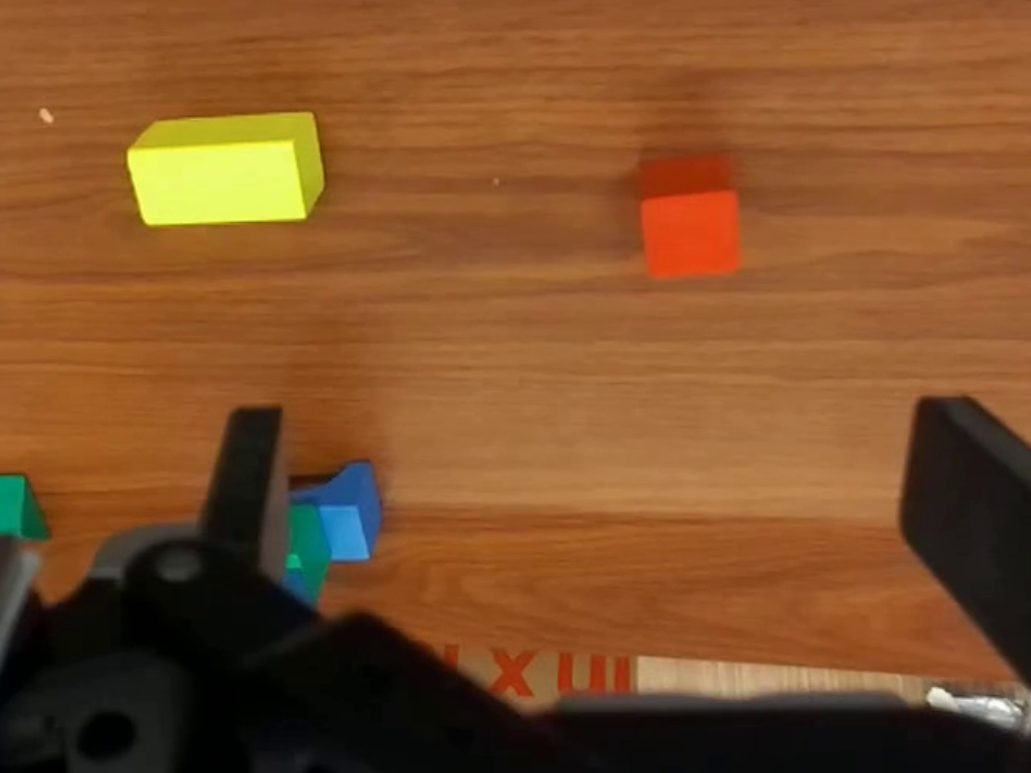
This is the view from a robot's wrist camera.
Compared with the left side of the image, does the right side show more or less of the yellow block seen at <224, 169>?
less
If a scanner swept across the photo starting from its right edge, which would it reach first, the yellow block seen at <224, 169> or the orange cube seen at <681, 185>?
the orange cube
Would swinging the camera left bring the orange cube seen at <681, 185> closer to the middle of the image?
no
